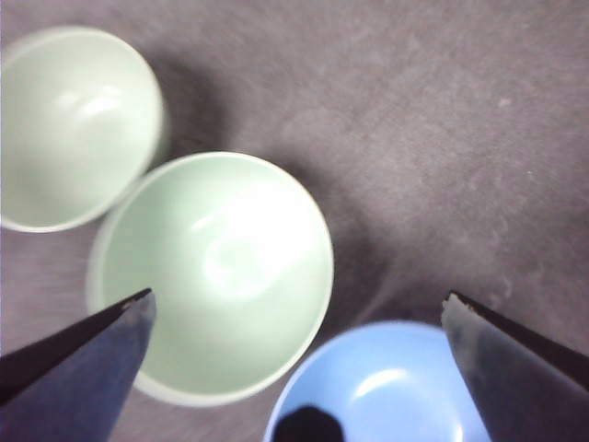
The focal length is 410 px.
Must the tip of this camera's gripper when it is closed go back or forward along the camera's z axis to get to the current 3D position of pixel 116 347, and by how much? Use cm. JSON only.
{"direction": "back", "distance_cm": 3.3}

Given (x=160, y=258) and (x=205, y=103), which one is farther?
(x=205, y=103)

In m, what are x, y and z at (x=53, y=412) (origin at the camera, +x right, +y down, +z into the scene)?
(-0.048, 0.037, 0.080)

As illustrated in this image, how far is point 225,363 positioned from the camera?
23.9 centimetres

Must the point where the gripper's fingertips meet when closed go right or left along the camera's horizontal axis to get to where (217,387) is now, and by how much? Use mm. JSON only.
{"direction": "left", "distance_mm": 44}

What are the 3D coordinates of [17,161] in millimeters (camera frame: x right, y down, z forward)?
(-196, -40, 287)

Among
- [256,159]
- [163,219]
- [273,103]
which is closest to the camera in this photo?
[256,159]

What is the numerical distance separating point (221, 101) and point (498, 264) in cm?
21.8

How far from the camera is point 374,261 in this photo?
27.0 cm

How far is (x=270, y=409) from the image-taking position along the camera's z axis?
262 millimetres

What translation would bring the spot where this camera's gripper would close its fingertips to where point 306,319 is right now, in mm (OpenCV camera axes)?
(2, 30, 100)

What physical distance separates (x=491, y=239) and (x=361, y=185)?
8.9cm

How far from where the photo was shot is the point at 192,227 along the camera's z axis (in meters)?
0.281

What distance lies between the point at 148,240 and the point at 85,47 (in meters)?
0.134

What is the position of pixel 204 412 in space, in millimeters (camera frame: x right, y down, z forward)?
(-62, 123, 266)

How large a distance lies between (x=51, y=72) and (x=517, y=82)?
31.6 cm

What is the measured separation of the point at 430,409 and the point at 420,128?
0.582 feet

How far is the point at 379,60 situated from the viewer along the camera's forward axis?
0.295m

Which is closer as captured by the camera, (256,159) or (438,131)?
(256,159)

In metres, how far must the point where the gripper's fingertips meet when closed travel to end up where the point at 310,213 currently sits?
0.103

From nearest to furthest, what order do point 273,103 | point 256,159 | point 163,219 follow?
point 256,159 < point 163,219 < point 273,103

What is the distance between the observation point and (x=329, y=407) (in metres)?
0.246

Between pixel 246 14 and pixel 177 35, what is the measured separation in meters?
0.055

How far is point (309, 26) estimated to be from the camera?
306mm

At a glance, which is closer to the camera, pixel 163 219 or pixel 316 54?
pixel 163 219

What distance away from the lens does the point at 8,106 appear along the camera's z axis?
0.283 meters

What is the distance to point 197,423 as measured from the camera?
0.265 meters
